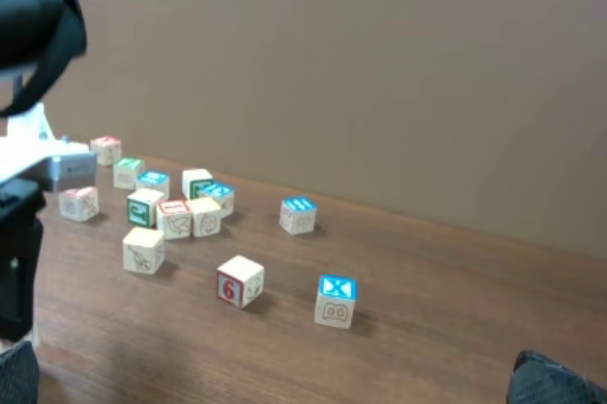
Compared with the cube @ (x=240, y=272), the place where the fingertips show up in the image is lower.
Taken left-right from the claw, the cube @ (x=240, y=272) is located 3 centimetres left.
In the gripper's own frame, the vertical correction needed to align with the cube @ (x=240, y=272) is 16 centimetres down.
